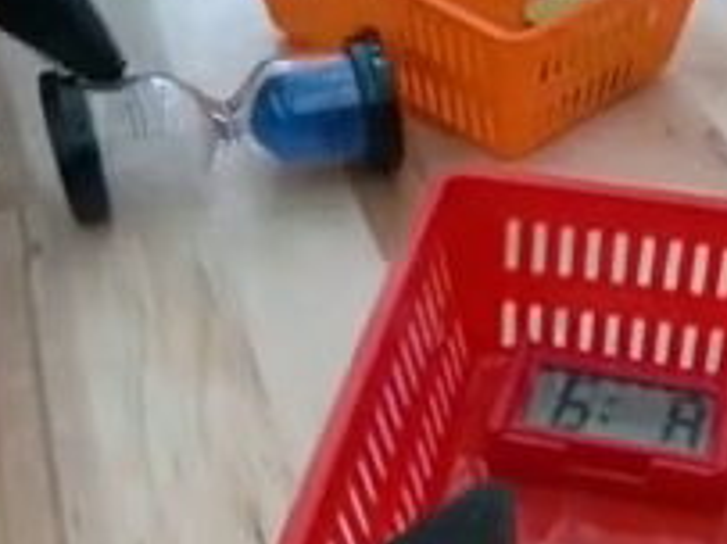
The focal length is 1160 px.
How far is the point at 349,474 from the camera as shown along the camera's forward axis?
0.787 ft

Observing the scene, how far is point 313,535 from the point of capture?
0.733 ft

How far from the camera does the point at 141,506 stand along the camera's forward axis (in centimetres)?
30.2

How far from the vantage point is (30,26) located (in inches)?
15.32

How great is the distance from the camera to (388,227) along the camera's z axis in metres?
0.379

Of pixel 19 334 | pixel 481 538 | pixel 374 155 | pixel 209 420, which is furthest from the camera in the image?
pixel 374 155

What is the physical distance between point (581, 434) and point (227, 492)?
8.9 centimetres

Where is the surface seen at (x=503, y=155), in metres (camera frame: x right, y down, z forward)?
(0.048, -0.040, 0.399)

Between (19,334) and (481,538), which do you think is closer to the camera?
(481,538)

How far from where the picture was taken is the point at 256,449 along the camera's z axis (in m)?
0.312

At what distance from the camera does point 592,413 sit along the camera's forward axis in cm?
29.2

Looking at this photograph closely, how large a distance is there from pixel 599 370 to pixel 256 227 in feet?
0.425

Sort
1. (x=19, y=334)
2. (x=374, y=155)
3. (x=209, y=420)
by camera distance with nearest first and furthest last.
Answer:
1. (x=209, y=420)
2. (x=19, y=334)
3. (x=374, y=155)

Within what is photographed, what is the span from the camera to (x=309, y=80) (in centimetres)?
38.8

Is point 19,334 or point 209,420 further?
point 19,334

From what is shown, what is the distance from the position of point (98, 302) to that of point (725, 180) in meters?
0.202

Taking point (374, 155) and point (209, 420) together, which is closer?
point (209, 420)

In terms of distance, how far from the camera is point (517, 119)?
38.9cm

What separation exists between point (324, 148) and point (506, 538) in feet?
1.002

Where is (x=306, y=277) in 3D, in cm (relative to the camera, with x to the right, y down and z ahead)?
(-1.5, 0.2, 36.3)

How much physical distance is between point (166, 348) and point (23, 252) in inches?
2.58

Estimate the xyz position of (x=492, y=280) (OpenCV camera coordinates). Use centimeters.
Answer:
(3.5, 0.2, 31.0)

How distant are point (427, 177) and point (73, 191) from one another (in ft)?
0.355
